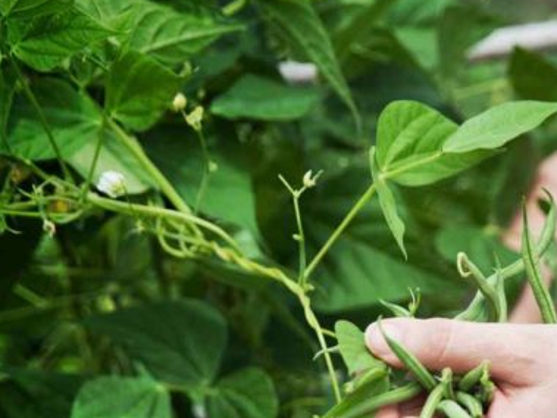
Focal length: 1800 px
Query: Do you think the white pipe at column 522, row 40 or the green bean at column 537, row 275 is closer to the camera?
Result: It's the green bean.
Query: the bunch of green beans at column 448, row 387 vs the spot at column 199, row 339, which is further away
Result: Probably the spot at column 199, row 339.
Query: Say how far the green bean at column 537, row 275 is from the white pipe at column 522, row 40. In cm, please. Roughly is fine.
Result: About 43 cm.
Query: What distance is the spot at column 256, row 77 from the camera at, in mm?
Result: Estimated at 869 mm.
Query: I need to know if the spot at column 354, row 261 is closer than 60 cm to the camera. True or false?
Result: false
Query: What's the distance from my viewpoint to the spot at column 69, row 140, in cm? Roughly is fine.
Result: 79 cm from the camera.
